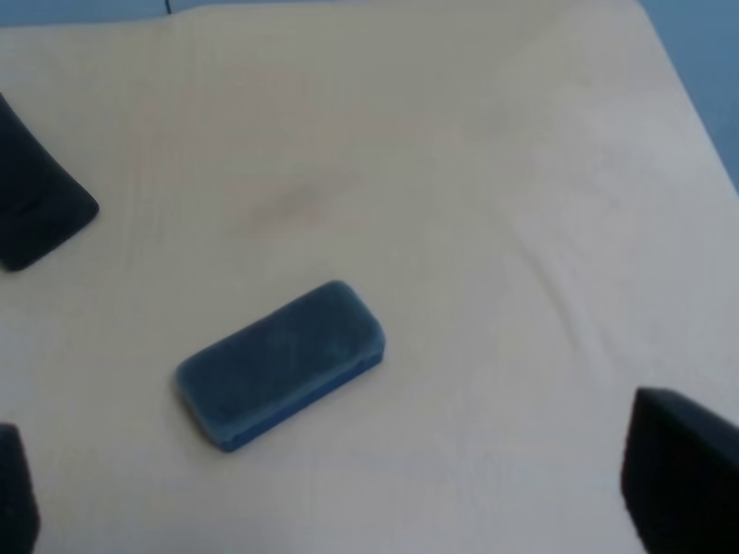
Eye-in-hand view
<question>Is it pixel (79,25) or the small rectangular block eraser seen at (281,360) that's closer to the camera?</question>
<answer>the small rectangular block eraser seen at (281,360)</answer>
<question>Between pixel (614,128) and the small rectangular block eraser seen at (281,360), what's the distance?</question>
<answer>0.311 meters</answer>
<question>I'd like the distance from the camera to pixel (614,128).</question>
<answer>0.526 meters</answer>
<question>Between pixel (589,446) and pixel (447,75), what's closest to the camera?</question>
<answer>pixel (589,446)</answer>
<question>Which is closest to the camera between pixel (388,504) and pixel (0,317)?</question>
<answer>pixel (388,504)</answer>
